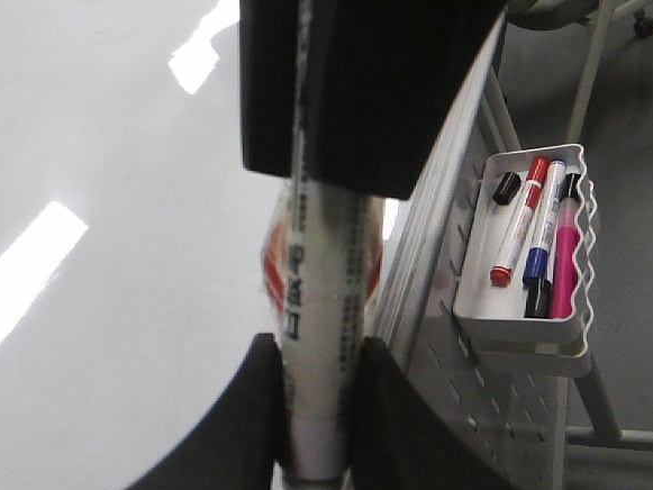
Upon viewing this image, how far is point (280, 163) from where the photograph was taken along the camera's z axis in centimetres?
10.9

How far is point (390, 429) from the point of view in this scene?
8.1 cm

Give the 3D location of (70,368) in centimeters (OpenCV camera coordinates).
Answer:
(-9.3, 4.5, 20.4)

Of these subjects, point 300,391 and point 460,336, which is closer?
point 300,391

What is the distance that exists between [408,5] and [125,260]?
18.5cm

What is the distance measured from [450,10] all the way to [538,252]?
1.299 feet

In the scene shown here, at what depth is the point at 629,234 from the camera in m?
1.289

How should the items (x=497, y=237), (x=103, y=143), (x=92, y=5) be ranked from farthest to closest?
(x=497, y=237) → (x=92, y=5) → (x=103, y=143)

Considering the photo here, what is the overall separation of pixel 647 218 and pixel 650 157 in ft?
0.691

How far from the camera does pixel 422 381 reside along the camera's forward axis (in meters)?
0.377

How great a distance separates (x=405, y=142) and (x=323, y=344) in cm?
4.1

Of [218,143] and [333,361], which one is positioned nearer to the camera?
[333,361]

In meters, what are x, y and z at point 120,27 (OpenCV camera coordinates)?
(-0.117, -0.124, 0.312)

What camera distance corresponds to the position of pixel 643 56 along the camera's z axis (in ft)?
5.560

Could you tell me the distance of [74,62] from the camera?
289 mm

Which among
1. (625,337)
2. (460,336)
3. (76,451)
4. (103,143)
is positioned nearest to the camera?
(76,451)

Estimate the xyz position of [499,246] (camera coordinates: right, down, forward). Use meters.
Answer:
(0.150, 0.001, 0.483)

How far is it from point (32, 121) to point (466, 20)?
9.41 inches

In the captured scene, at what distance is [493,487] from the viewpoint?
68mm

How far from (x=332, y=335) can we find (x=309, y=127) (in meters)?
0.040

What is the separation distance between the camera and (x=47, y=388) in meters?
0.199

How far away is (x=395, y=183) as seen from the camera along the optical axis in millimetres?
97
